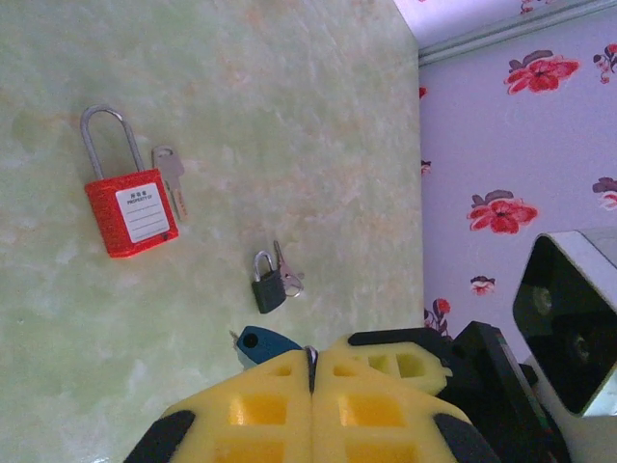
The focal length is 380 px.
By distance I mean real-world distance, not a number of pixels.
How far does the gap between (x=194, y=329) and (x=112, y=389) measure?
65 millimetres

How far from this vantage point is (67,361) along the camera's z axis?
201 mm

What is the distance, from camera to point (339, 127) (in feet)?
1.574

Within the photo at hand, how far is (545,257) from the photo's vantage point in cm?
11.4

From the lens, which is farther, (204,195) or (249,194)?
(249,194)

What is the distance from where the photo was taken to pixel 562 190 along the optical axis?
66.4 cm

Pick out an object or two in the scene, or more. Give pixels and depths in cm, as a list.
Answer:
- small dark padlock (269,285): 32.7 cm
- red-orange lock (130,207): 21.5 cm
- silver key (172,181): 26.3 cm

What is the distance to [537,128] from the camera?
69.9 cm

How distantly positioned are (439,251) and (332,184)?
1.320 ft

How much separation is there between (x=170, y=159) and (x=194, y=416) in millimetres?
230

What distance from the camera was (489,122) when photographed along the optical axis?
74.8 cm

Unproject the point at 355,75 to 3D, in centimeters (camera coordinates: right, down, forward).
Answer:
(6.6, -21.8, 53.0)

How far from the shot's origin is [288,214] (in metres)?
0.376

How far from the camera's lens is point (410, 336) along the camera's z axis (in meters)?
0.151

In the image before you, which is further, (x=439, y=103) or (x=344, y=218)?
(x=439, y=103)

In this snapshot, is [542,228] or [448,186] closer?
[542,228]

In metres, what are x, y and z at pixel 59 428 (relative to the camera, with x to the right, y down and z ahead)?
(-0.130, 0.103, 0.195)

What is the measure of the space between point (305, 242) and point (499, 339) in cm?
25.6
